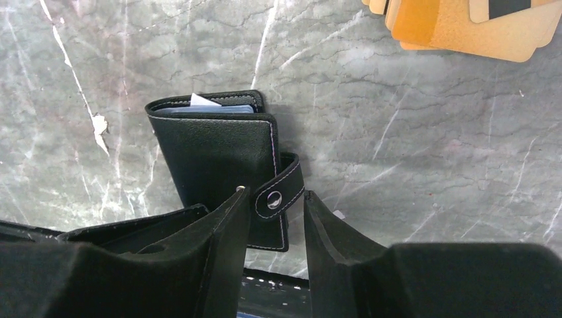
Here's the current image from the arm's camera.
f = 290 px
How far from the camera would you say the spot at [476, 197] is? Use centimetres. About 16.0 centimetres from the camera.
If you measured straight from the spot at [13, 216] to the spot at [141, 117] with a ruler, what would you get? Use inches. It comes to 9.4 inches.
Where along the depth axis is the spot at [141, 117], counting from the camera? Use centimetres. It's 18.8 centimetres away.
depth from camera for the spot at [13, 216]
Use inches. Close to 11.8 inches.
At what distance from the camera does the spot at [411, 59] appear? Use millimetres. Somewhere near 132 millimetres.
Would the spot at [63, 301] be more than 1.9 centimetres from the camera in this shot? yes
